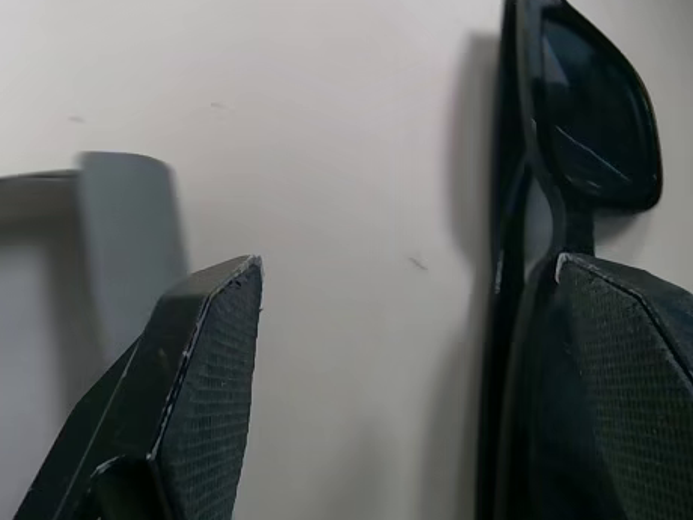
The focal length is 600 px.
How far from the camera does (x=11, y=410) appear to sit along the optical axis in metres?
0.126

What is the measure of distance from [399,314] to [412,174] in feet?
0.123

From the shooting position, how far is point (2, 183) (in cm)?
11.0

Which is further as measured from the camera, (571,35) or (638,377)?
(571,35)

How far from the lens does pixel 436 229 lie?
0.500 ft

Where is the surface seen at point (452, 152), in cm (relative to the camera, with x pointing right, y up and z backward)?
(2.9, 2.9, -15.8)

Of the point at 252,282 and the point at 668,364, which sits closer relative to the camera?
the point at 668,364

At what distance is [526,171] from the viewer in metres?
0.145

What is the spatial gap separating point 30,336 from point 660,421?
0.120 metres

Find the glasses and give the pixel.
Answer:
(573, 145)

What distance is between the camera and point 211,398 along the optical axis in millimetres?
75

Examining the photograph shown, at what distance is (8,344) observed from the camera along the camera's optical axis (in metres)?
0.128

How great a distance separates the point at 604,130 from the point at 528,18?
0.036 metres

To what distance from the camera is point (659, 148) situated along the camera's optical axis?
162 millimetres

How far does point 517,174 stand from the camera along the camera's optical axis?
0.482 ft

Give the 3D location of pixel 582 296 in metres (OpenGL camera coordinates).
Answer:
(0.039, -0.006, -0.097)

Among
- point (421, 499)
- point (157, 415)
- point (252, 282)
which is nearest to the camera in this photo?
point (157, 415)

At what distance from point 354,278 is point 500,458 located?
0.052 m
